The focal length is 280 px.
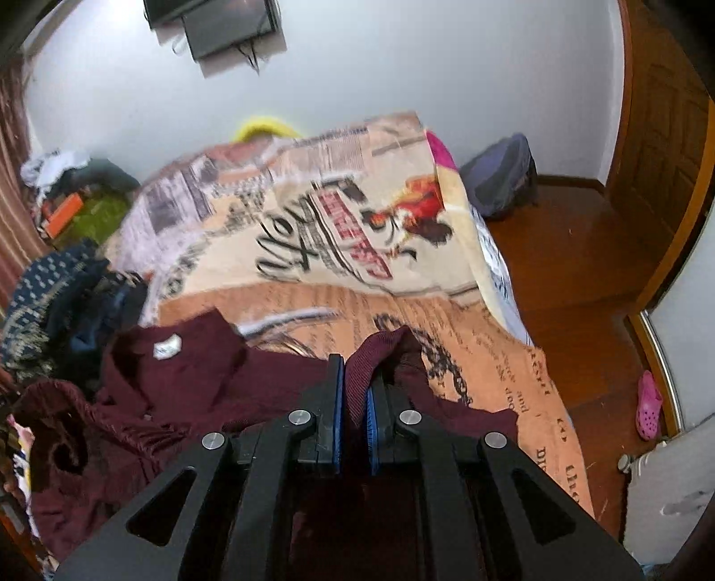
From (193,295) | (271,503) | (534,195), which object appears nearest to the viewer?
(271,503)

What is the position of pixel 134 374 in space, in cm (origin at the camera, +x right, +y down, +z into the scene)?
(-22.6, 8.0, 21.8)

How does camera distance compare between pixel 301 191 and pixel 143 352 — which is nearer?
pixel 143 352

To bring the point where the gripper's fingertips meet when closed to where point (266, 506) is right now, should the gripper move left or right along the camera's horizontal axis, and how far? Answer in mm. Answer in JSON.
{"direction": "left", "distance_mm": 19}

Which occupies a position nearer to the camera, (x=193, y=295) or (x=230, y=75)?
(x=193, y=295)

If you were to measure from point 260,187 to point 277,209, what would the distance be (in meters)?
0.10

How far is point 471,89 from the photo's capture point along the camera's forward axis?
0.94 metres

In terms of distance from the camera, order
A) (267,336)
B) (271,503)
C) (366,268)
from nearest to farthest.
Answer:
(271,503), (267,336), (366,268)

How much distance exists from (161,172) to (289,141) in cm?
36.0

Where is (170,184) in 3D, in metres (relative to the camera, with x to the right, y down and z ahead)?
(-0.429, -0.273, 0.520)

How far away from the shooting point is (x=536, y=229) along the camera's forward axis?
3.407ft

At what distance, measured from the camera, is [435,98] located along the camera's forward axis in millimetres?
999

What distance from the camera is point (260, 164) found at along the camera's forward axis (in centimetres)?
56.1

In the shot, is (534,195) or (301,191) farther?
(534,195)

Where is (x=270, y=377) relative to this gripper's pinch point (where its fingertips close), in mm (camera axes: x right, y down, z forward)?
(-60, 23, 65)

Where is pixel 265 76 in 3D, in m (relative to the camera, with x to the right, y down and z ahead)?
(-0.379, -0.998, 0.902)

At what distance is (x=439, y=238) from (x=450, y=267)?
6.3 cm

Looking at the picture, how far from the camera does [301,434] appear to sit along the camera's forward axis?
72 millimetres

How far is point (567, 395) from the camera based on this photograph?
0.59m

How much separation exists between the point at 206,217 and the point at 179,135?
1075 mm

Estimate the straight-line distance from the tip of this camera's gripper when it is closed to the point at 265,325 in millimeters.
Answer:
122

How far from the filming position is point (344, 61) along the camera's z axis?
34.48 inches

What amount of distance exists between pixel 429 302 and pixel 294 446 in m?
0.21

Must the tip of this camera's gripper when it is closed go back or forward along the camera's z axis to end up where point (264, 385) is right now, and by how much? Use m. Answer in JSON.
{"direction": "forward", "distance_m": 0.062}

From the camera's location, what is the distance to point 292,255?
36.1 centimetres

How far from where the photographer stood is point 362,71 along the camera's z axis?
0.92 meters

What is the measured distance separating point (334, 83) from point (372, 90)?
0.573ft
